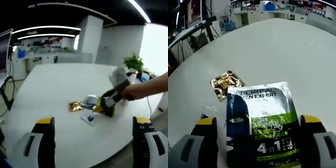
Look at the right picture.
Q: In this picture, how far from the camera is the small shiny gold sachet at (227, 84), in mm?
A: 179
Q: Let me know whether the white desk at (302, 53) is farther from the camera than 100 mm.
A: Yes.
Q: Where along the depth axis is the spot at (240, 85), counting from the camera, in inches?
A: 6.7
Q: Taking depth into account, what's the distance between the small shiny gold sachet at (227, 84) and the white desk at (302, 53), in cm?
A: 24.1
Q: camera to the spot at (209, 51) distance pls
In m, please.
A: 0.309
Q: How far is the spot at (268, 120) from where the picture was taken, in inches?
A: 4.7
